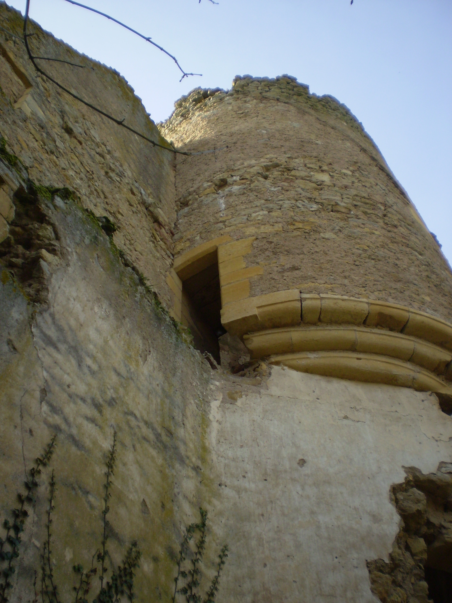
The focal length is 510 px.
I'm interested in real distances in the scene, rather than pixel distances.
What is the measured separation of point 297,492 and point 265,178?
3382mm

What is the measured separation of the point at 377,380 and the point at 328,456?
85 centimetres

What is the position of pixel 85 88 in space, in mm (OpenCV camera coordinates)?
(-1323, -2009, 4844)

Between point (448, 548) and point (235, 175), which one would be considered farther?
point (235, 175)

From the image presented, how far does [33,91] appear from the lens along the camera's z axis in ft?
11.7

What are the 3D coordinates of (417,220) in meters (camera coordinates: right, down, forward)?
(2.16, -0.91, 5.77)

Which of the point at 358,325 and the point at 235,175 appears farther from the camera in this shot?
the point at 235,175

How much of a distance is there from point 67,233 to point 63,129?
1.86 m

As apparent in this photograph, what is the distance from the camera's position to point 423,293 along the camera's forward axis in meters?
4.26

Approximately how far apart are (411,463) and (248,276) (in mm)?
1870

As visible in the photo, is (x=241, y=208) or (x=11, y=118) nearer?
(x=11, y=118)

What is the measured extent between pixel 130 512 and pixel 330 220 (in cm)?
336

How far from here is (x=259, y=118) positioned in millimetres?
6402

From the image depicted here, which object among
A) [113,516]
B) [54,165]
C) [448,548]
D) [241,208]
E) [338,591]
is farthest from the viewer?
[241,208]

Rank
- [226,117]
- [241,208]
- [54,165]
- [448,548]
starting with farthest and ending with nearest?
1. [226,117]
2. [241,208]
3. [54,165]
4. [448,548]

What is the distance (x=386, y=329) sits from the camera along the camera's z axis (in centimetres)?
386

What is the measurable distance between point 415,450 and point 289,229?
2.15 m

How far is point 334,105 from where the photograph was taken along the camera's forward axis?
7352 mm

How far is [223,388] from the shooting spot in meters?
3.34

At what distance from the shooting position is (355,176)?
553cm

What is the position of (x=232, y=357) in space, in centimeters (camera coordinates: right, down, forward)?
(5, 42, 388)

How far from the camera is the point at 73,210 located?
246 centimetres

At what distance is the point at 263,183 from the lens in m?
5.19
